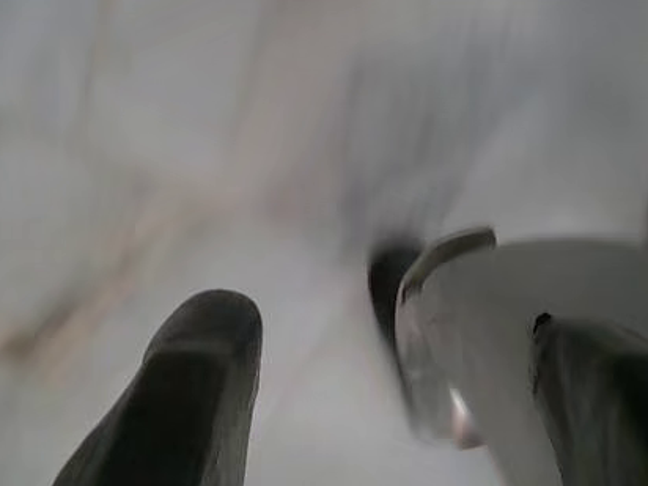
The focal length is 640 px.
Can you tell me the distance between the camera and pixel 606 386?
3.02 inches

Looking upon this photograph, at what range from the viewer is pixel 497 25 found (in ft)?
1.934

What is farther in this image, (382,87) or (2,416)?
(2,416)

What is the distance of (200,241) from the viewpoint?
632 mm

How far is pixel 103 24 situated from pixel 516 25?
0.383m

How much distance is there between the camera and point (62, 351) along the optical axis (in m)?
0.660

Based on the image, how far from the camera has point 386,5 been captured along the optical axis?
1.935 ft

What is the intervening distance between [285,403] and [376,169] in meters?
0.253

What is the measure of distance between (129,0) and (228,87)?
0.120m

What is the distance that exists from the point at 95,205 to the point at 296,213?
0.197m

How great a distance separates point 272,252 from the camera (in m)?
0.629

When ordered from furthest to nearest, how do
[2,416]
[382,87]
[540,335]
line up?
[2,416] → [382,87] → [540,335]

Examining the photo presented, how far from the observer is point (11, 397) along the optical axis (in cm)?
67.5

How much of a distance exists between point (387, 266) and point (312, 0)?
0.840 ft

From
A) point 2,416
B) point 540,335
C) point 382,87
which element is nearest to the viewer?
point 540,335

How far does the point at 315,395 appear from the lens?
25.48 inches

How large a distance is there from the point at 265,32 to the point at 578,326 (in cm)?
55.4

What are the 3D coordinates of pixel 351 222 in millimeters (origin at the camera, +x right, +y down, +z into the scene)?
(27, -19, 620)

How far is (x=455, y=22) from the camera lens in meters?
0.590

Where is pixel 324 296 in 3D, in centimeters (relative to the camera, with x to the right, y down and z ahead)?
(0.1, 5.3, 63.2)

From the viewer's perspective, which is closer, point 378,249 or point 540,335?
point 540,335

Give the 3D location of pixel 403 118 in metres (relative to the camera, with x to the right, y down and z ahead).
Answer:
(0.075, -0.116, 0.604)

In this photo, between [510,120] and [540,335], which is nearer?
[540,335]
